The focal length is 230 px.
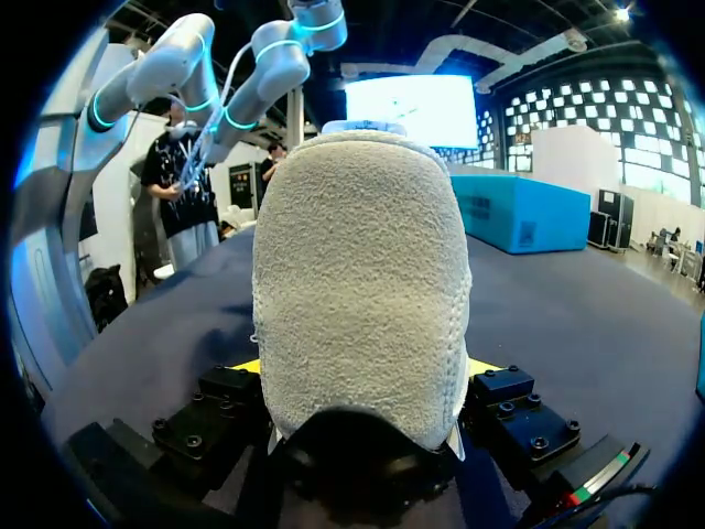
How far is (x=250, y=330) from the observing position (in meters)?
0.186

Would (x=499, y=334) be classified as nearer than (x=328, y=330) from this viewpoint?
No

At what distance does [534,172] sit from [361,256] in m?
5.921

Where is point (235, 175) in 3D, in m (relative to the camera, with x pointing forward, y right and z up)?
(3.951, -2.742, 1.971)

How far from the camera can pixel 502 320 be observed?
0.610ft

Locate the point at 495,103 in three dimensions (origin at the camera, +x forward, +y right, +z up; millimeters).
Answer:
(4005, 3185, 4197)

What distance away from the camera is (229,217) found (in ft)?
11.777

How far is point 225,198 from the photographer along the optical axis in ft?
12.862

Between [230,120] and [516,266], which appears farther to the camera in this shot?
[230,120]

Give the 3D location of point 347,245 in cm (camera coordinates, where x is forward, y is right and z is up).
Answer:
(5.7, -0.5, 0.6)

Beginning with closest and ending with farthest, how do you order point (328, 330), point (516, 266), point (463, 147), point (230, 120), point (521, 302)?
point (328, 330)
point (521, 302)
point (516, 266)
point (230, 120)
point (463, 147)

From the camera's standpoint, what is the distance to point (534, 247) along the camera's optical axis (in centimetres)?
36.5

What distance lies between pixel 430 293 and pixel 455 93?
1860mm

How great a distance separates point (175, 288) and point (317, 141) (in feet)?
1.185

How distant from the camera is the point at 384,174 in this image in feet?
0.188

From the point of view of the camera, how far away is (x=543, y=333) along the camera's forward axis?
6.19 inches

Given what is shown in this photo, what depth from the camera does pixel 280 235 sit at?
60 mm

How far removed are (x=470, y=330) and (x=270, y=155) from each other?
3.789m

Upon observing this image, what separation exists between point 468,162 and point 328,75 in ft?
13.641

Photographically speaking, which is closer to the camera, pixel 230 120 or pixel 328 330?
pixel 328 330

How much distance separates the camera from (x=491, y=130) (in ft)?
14.518

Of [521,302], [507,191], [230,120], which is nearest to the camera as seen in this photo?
[521,302]

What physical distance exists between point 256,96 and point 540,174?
5.693m
